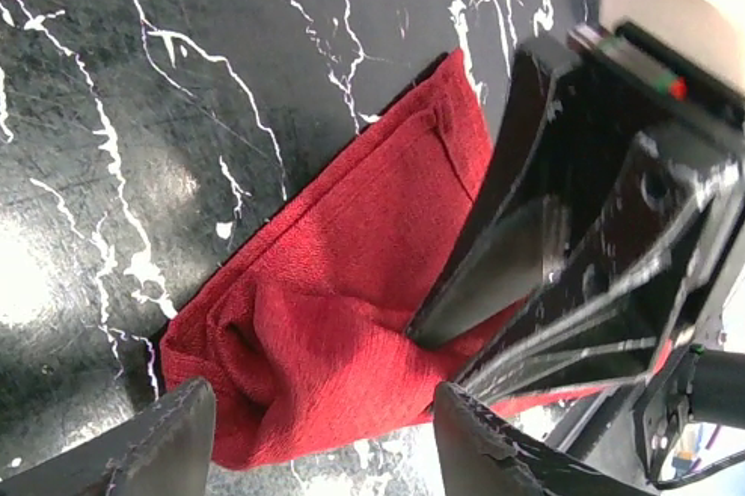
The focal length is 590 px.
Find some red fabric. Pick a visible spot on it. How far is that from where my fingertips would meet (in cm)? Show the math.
Where the fingertips would meet: at (327, 397), depth ≈ 14.9 cm
Red fabric: at (300, 349), depth ≈ 18.0 cm
Forward = object depth - fingertip depth = 18.0 - 14.9 = 3.1 cm
Right of the fingertips ≈ -0.9 cm
Down from the fingertips ≈ -1.1 cm
Distance = √(forward² + right² + down²) = √(3.1² + (-0.9)² + (-1.1)²) = 3.4 cm
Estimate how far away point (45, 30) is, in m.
0.15
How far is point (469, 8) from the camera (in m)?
0.27
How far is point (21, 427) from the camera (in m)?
0.16
